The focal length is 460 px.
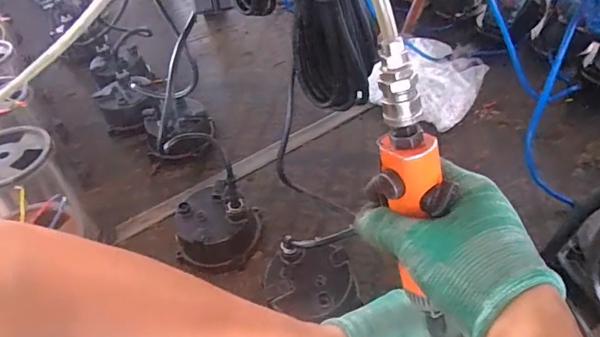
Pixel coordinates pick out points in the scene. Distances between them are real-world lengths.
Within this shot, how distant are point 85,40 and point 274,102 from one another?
1.473 feet

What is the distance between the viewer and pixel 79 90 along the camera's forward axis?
1.062 m

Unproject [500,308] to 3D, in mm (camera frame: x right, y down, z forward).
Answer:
(103, 72, 234)

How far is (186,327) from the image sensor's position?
314mm

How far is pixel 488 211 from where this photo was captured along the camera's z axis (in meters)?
0.269

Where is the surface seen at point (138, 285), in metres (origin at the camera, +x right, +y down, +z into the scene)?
(-0.110, 0.079, 0.310)

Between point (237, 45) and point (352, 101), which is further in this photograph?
point (237, 45)

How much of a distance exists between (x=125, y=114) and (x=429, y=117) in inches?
22.69

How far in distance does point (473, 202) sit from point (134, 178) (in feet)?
2.306

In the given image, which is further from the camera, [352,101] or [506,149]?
[506,149]

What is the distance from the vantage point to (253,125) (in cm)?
91.3

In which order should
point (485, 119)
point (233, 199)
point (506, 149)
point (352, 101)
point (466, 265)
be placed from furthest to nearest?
point (485, 119) > point (506, 149) > point (233, 199) > point (352, 101) > point (466, 265)

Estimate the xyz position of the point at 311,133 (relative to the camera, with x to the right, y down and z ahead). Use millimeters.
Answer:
(21, -67, 865)

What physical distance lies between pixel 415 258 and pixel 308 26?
0.253 metres

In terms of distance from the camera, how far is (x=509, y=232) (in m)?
0.259

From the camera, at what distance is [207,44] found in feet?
3.821

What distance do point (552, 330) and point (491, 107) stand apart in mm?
715

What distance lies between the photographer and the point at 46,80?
1.049 m

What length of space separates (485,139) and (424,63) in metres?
0.196

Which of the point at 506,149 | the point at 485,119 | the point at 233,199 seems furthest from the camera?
the point at 485,119

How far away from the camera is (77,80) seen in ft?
3.469

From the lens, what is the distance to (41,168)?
58.8cm

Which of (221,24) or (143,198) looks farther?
(221,24)
